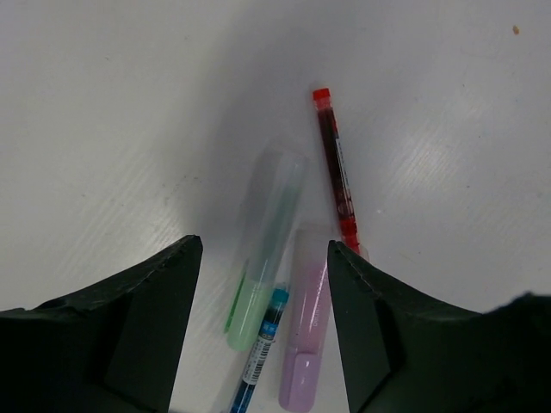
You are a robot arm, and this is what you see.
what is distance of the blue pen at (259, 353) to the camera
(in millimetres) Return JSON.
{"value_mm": 206}

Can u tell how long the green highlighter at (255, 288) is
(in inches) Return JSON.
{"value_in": 4.8}

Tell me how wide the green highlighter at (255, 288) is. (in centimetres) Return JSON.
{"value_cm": 1.8}

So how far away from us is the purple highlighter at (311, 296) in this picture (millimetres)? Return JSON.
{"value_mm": 212}

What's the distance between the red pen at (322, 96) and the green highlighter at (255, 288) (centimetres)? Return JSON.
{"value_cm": 11.7}

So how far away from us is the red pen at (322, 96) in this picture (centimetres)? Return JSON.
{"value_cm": 18.7}

